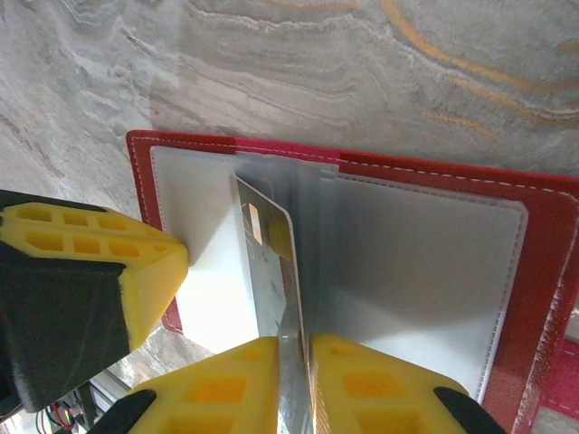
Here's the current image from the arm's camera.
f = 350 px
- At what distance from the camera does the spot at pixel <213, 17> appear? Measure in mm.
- I'd say 115 mm.
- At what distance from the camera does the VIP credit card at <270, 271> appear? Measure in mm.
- I'd say 114 mm.
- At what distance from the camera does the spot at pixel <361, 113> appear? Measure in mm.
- I'd say 97 mm.
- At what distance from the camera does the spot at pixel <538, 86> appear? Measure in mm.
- I'd say 73 mm.
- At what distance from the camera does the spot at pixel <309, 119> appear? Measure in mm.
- I'd say 107 mm.
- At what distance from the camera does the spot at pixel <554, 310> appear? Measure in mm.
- I'd say 84 mm.
